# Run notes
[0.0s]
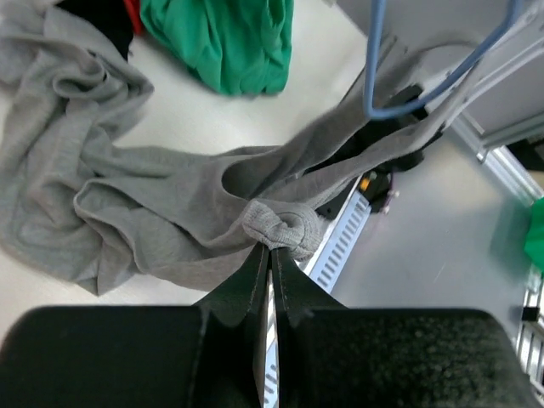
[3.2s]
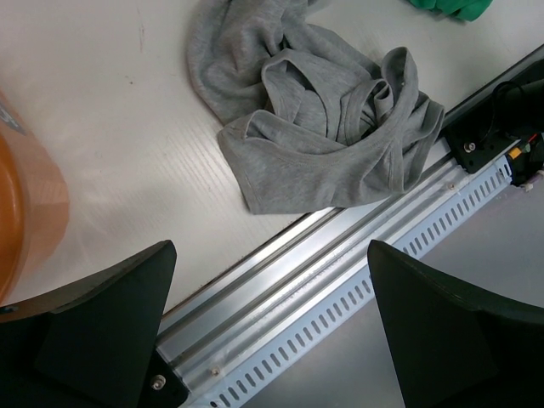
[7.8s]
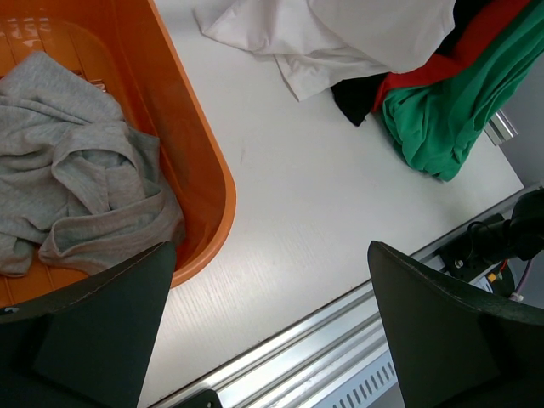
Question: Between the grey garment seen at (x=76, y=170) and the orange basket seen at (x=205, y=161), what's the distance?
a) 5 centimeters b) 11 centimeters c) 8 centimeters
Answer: b)

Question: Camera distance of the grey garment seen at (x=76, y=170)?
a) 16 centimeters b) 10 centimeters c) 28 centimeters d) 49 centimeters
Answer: c)

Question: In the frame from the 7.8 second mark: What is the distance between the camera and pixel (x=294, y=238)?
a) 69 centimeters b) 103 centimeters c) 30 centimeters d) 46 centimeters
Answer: d)

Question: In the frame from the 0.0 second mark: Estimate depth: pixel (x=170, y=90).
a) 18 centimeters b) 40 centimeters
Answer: b)

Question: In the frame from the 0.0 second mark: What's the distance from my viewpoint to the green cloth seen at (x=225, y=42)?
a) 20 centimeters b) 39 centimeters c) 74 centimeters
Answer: b)

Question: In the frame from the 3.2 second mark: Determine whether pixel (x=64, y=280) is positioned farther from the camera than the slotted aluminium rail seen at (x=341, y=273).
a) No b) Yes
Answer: a)

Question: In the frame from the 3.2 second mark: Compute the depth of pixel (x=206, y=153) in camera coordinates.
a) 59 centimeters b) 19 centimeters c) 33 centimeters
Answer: c)

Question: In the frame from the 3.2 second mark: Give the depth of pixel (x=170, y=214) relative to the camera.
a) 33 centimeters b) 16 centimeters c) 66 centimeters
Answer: a)

